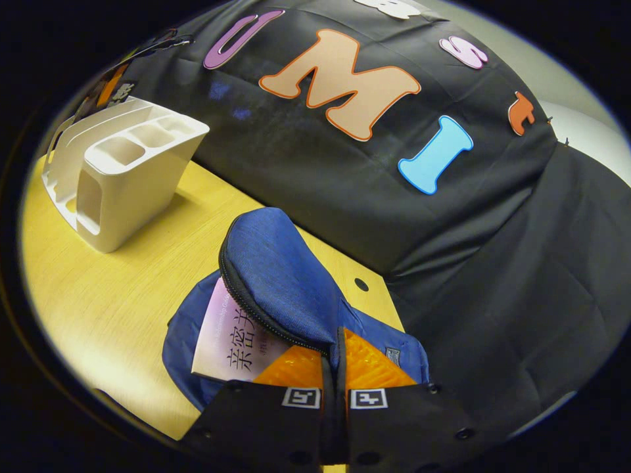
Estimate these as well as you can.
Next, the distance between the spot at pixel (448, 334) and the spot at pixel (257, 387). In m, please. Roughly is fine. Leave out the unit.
0.83
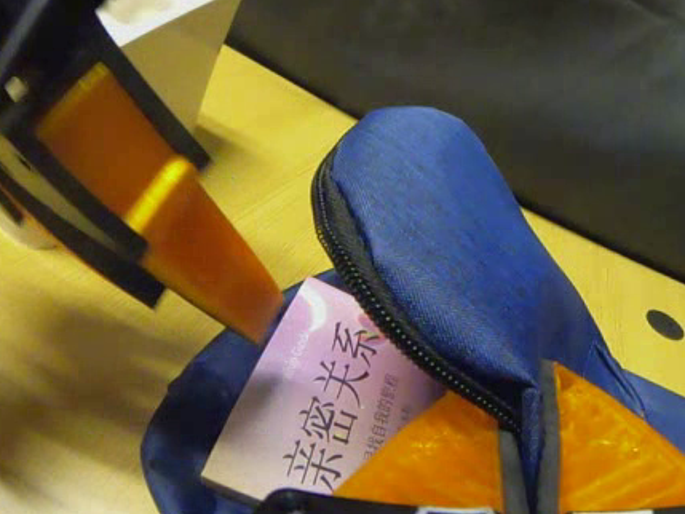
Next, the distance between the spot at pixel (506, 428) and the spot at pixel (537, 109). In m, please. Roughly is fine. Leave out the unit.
0.52
